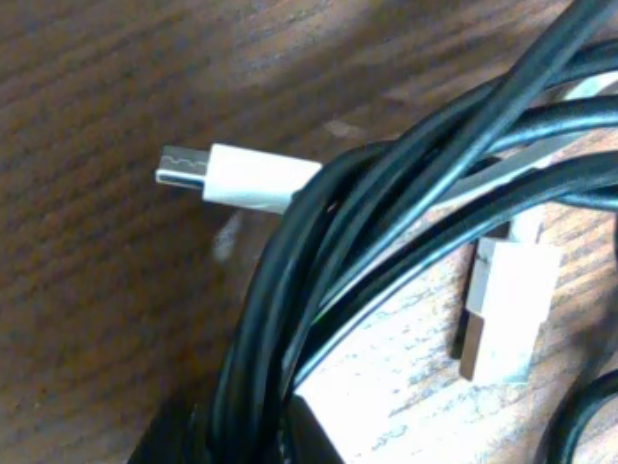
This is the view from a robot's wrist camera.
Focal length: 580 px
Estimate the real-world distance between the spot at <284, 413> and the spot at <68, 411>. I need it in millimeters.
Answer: 37mm
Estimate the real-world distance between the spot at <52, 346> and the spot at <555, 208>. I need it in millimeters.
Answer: 90mm
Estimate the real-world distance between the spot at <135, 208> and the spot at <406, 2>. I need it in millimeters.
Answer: 52mm
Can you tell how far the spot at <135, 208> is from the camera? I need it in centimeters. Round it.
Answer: 8cm
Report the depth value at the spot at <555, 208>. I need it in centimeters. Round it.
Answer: 11cm
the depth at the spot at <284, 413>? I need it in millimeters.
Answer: 79mm
